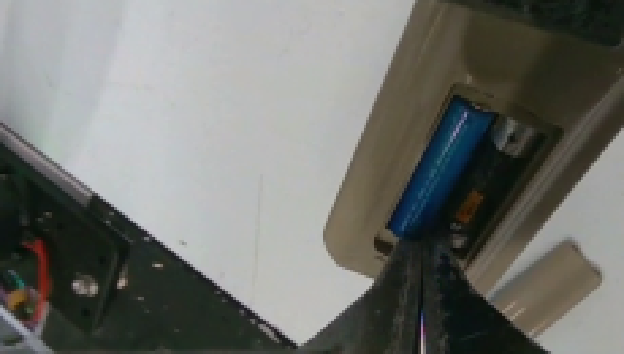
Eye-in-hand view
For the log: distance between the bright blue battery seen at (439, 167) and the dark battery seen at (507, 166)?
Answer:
0.6 inches.
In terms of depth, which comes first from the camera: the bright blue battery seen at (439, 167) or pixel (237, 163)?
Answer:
The bright blue battery seen at (439, 167).
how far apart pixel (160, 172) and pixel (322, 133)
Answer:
4.5 inches.
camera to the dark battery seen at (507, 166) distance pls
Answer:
4.6 inches.
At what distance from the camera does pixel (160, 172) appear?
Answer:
14.8 inches.
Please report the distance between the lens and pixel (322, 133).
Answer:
12.3 inches.
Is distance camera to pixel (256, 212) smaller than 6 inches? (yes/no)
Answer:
No.
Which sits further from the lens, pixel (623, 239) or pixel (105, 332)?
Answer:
Pixel (105, 332).
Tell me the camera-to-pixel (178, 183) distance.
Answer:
14.5 inches.
